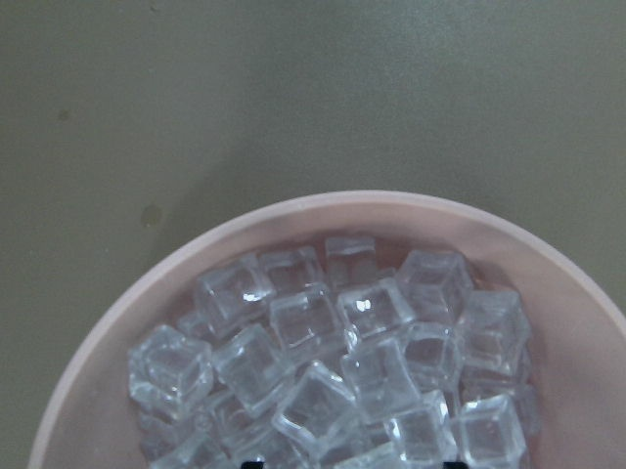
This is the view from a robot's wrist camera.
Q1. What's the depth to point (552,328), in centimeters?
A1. around 17.1 cm

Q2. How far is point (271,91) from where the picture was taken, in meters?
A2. around 0.233 m

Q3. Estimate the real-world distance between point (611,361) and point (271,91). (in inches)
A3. around 7.4 in

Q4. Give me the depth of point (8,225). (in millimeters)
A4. around 223 mm

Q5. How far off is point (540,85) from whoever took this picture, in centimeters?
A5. around 24.3 cm

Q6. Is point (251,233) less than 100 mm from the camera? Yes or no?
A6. no

